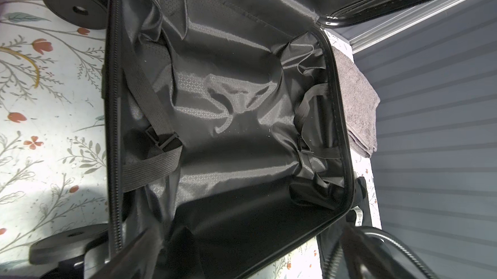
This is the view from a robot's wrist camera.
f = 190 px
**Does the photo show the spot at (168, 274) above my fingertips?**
No.

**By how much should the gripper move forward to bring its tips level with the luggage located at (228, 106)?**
224 millimetres.

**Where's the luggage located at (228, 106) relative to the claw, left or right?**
Left.

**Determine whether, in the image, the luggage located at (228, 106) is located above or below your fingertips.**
Above.

